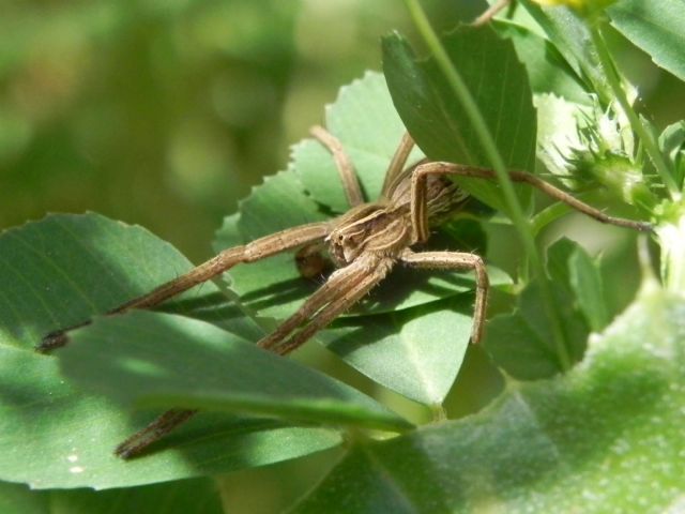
Please compute the straight-line distance between the broad green leaf at (207, 372) and the thin green stem at (630, 111). Report lengths in mm. Leave out the unit.
30

